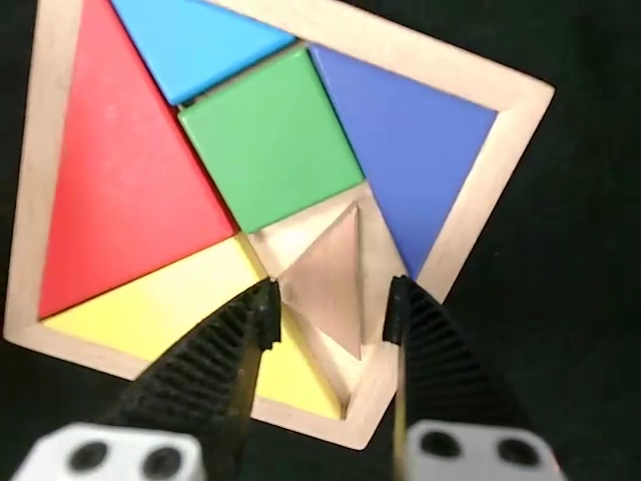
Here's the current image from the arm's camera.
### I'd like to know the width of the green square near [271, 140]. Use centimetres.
3.6 cm

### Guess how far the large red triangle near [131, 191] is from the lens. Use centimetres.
12.2 cm

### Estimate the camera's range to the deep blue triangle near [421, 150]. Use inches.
4.6 in

